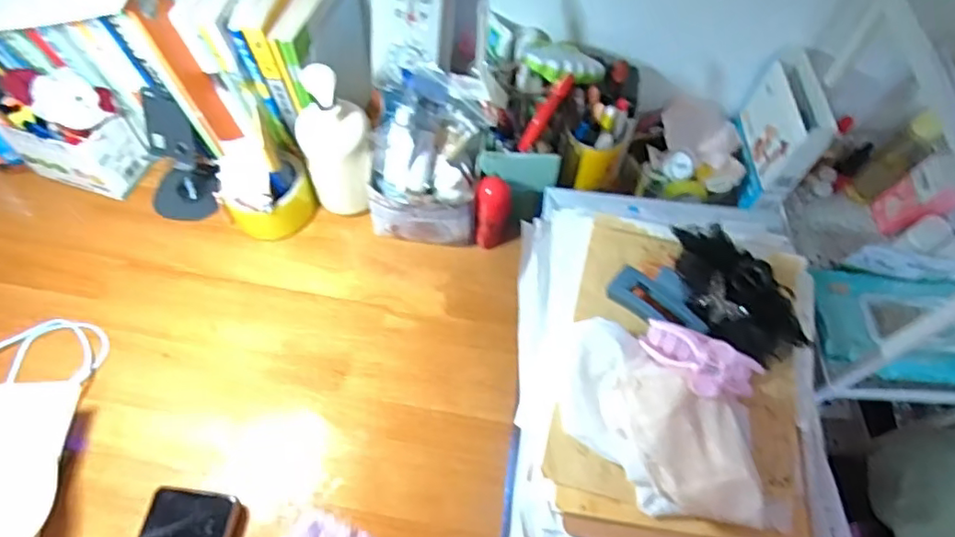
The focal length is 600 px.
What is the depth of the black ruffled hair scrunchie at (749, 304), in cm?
50.4
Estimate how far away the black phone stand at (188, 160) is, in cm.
65.6
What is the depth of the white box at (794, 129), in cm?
64.1
